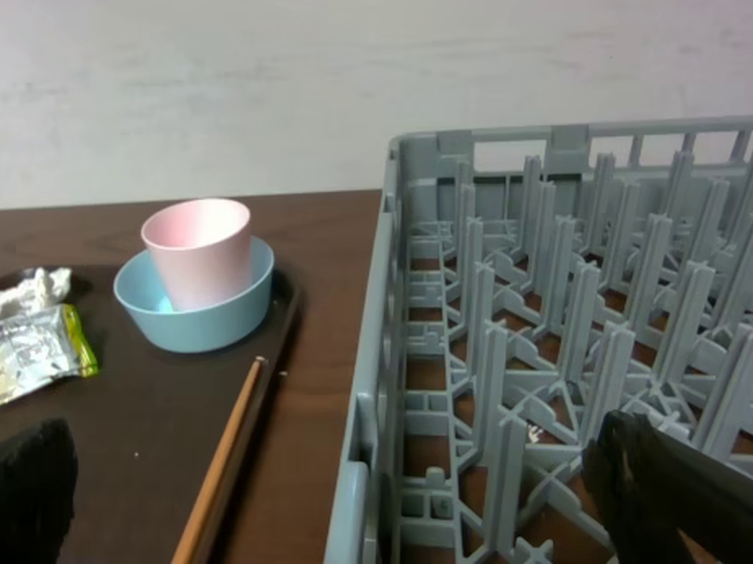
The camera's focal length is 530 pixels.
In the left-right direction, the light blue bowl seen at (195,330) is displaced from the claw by 8.9 cm to the left.
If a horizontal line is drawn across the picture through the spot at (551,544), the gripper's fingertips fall above it.
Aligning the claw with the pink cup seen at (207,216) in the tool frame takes 8.8 cm to the left and 5.6 cm down.
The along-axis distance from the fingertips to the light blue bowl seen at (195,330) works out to 23.8 cm.
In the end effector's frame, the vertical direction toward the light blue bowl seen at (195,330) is down.
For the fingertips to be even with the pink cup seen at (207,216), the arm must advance 29.8 cm.
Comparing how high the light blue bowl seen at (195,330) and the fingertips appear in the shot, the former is higher.
